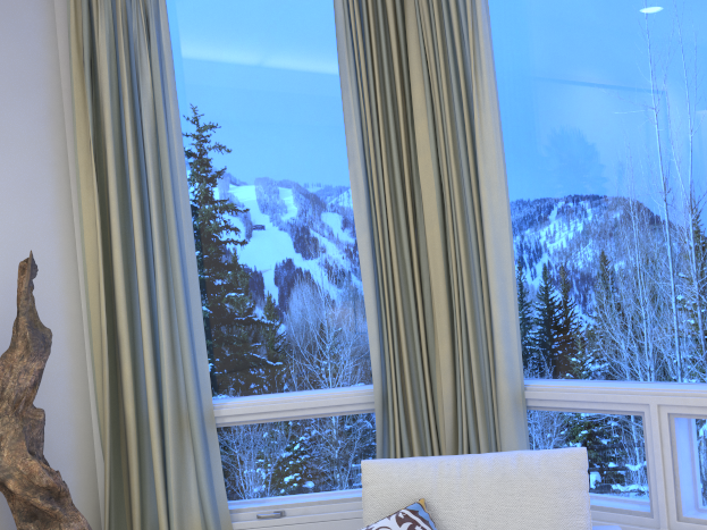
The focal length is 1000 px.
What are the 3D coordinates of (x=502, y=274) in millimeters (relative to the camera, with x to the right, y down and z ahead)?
(480, 29, 3230)

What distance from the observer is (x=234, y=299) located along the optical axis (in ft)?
11.7

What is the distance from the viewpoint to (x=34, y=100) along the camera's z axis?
3.41 m

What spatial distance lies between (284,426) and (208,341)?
403mm

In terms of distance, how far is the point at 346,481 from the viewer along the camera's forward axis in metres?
3.51

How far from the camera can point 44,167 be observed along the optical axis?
3.42 meters

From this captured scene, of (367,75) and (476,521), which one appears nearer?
(476,521)

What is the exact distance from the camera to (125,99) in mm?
3396

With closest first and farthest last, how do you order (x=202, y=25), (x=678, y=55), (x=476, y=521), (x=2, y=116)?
(x=476, y=521), (x=678, y=55), (x=2, y=116), (x=202, y=25)

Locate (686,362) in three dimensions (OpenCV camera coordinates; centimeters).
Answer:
(97, 29, 291)

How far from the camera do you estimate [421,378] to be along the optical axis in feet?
11.3

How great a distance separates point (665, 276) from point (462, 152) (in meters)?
0.78

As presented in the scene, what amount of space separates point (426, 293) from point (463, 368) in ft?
0.96

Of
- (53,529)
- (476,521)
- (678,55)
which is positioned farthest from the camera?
(53,529)

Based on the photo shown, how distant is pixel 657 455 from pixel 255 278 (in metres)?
1.48

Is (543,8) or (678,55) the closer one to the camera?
(678,55)

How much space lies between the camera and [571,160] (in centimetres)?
315

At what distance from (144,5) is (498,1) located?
1193 mm

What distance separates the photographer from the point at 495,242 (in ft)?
10.6

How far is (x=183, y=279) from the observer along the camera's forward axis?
341 cm

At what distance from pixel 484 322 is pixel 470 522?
800 mm

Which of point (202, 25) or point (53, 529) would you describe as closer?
point (53, 529)

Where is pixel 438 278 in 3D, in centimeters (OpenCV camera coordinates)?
(29, 5, 338)
